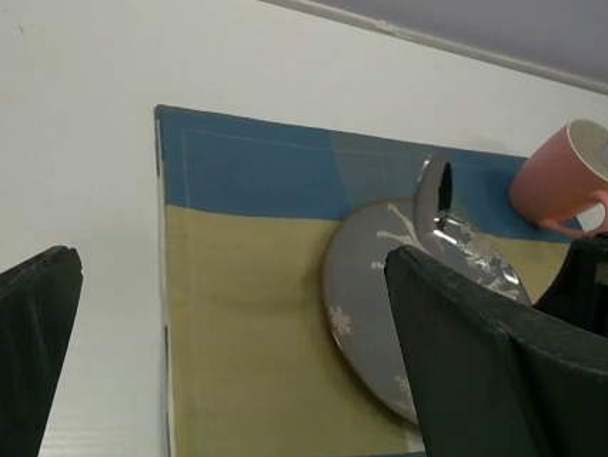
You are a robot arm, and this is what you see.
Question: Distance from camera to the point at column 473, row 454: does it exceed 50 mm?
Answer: Yes

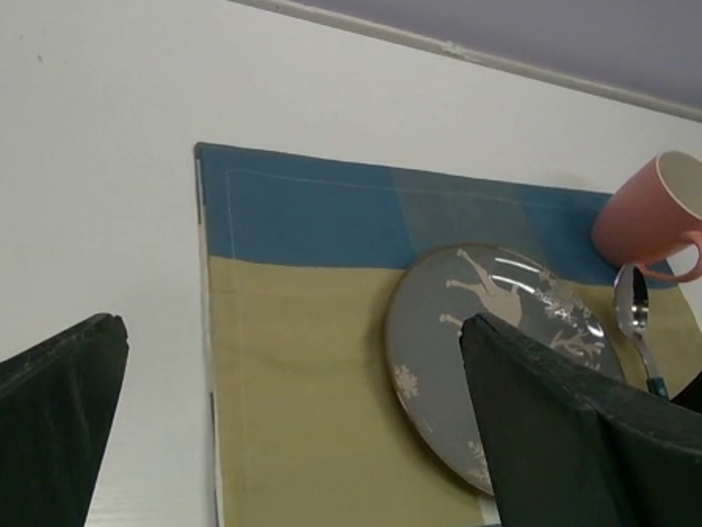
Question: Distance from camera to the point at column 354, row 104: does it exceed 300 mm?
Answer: Yes

